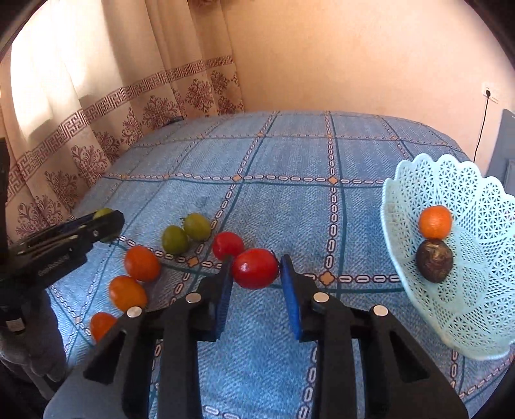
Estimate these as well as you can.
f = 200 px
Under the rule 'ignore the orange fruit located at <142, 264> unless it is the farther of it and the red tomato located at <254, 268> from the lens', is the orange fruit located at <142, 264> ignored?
no
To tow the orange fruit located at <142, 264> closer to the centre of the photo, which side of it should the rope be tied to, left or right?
right
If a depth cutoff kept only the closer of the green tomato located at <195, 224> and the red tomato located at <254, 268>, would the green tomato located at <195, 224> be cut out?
yes
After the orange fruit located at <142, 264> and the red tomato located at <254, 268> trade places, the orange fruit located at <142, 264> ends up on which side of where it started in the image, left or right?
right
